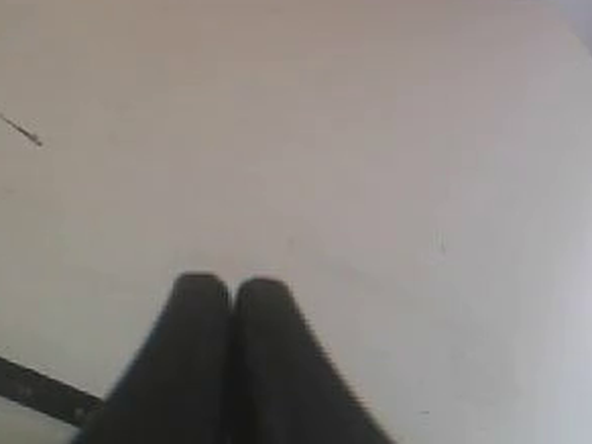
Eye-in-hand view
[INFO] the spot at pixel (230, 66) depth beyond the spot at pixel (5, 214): 145 mm
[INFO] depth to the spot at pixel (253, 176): 496 mm
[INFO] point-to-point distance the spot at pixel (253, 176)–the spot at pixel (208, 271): 394 mm
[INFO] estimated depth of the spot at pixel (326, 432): 79 mm
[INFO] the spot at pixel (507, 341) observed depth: 426 mm
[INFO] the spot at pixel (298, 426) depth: 81 mm
